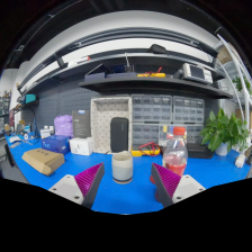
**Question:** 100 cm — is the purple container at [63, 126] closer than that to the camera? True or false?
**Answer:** True

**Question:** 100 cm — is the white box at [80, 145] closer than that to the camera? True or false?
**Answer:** True

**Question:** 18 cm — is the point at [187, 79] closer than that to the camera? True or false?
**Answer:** False

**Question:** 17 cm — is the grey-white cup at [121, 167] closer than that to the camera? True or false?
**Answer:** False

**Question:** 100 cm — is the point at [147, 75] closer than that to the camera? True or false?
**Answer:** True

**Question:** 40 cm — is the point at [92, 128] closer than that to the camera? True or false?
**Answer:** False

